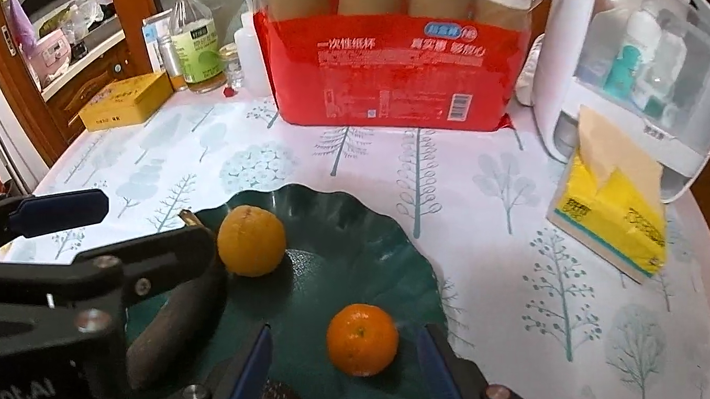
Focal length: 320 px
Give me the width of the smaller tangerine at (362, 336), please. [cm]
4.4 cm

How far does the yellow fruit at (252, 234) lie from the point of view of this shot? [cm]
21.7 cm

